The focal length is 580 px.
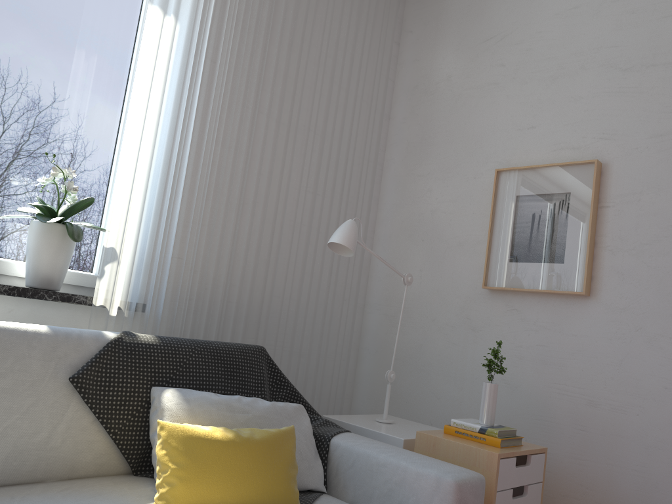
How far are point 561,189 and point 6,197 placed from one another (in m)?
2.05

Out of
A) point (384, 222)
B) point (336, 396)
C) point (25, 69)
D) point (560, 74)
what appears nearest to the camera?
point (25, 69)

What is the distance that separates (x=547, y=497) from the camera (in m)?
2.18

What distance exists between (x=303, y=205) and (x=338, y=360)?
75 centimetres

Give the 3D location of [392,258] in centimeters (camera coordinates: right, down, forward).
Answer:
(28, -2, 290)

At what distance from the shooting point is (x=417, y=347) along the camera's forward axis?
2.70m

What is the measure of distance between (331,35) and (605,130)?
1.25m

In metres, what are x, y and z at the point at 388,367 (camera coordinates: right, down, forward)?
(0.25, 0.50, 2.80)

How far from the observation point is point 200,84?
7.15ft

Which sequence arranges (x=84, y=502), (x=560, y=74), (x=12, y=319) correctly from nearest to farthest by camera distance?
(x=84, y=502) → (x=12, y=319) → (x=560, y=74)

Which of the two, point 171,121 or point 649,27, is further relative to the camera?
point 649,27

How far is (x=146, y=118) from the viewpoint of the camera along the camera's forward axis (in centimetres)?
199

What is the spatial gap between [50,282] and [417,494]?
4.38ft

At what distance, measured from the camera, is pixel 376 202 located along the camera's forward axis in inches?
119

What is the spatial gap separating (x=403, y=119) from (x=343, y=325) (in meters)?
1.11

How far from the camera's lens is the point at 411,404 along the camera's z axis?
2667 millimetres

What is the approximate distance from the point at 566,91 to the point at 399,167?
0.87 meters

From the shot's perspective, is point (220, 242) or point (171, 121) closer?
point (171, 121)

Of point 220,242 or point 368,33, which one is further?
point 368,33

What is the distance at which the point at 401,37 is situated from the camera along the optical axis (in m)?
3.12

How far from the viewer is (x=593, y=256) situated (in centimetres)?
222

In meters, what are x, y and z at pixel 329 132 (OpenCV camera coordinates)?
(-0.03, -0.59, 2.64)

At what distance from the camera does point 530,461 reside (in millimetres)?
1898
